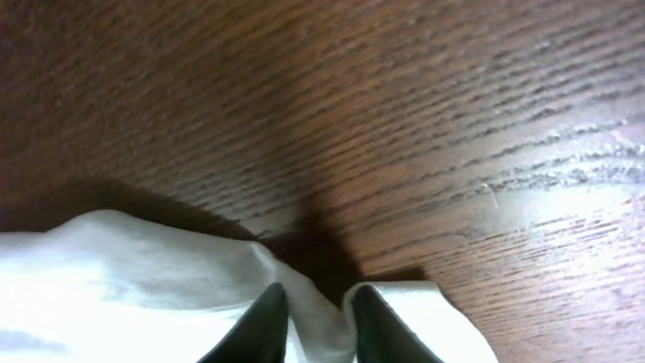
### Estimate the distance that separates the spot at pixel [256, 226] and the spot at pixel [235, 189]. Measure in mm.
13 mm

### i need the depth for the spot at pixel [56, 127]
Measure in mm.
86 mm

### In terms of distance from the camera, by what margin does the spot at pixel [256, 226] exceed the spot at pixel [543, 143]? Measure in mm.
20 mm

